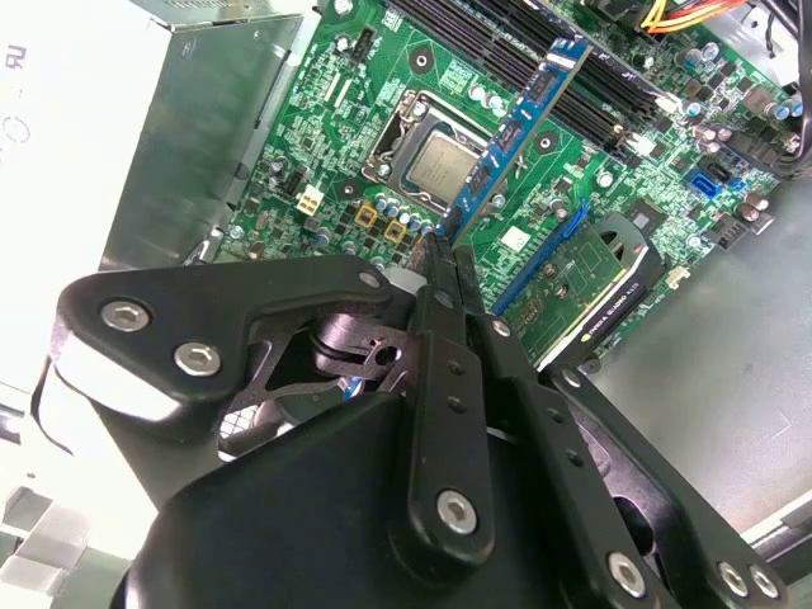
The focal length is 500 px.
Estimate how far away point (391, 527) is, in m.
0.066
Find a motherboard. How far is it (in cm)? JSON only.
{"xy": [632, 176], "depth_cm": 26.7}
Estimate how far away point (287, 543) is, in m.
0.059
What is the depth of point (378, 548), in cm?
6.4
